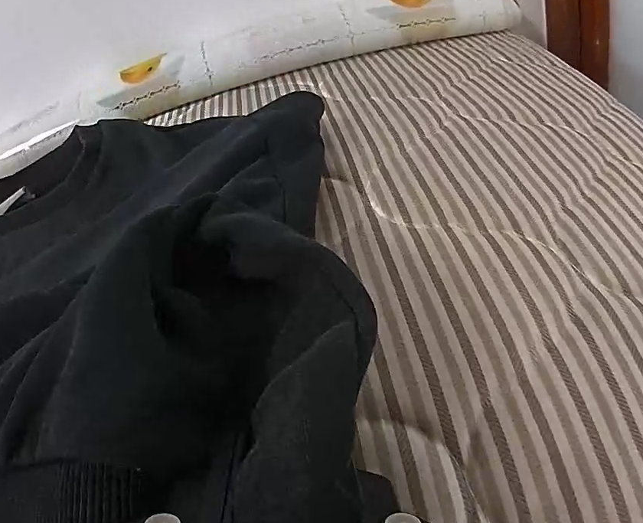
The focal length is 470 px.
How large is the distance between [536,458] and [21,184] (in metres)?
0.40

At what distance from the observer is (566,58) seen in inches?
17.43

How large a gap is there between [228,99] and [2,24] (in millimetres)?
264

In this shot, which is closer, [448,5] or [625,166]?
[625,166]

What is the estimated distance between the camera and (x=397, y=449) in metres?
0.14

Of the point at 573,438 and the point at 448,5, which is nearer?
the point at 573,438

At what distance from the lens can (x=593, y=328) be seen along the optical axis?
5.94 inches

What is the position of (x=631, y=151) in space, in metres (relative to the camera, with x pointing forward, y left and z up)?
(0.226, -0.180, 0.067)

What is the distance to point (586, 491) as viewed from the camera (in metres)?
0.11

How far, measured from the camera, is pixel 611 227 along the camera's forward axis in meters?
0.19

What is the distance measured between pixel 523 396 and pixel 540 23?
18.75 inches

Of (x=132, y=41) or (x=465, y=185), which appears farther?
(x=132, y=41)

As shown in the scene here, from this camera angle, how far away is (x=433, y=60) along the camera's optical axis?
0.35 m

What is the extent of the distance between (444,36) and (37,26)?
0.39 metres

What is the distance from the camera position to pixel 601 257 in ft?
0.57

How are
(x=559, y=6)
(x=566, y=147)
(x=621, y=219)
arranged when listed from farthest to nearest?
(x=559, y=6)
(x=566, y=147)
(x=621, y=219)

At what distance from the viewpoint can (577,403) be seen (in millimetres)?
133

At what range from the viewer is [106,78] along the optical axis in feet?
1.33

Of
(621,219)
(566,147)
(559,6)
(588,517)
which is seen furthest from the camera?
(559,6)

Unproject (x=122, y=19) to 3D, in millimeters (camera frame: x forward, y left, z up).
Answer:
(388, 185, 241)

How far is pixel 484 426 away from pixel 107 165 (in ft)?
0.95

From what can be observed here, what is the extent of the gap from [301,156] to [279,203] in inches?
1.76

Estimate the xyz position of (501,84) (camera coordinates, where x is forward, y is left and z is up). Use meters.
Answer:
(0.309, -0.131, 0.129)
